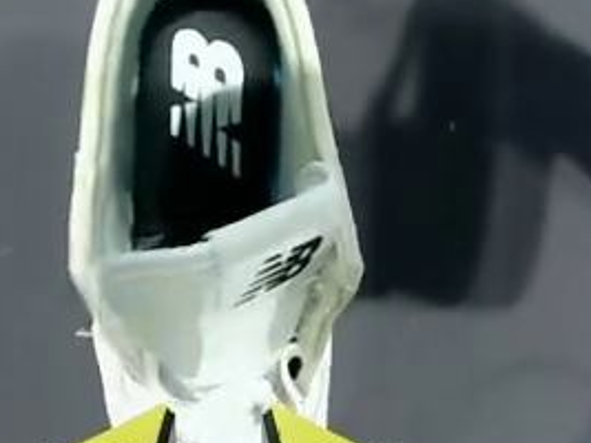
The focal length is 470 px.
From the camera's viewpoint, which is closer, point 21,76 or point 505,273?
point 21,76

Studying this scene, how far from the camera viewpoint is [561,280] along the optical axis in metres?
0.274

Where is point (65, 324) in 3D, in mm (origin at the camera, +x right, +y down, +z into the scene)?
(-117, 53, 215)

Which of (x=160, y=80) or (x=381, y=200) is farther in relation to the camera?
(x=381, y=200)

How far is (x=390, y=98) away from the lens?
0.235m

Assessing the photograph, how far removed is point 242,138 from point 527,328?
0.220 meters

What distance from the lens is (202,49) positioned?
0.177m

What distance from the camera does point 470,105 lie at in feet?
0.805

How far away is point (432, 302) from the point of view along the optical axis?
0.834 ft

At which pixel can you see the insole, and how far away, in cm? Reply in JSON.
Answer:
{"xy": [200, 116], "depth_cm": 18.0}

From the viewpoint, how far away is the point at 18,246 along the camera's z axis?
206 mm

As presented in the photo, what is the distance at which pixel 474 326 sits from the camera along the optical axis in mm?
262

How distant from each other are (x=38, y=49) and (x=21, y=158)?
0.056m

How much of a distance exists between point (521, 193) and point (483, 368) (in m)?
0.109

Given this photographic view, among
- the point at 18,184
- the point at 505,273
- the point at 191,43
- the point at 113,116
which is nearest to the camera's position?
the point at 113,116

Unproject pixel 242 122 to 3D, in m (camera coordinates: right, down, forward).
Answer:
(-0.021, -0.039, 0.183)

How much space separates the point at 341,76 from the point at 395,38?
38 millimetres

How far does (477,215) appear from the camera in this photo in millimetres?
254

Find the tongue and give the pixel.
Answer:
(213,289)
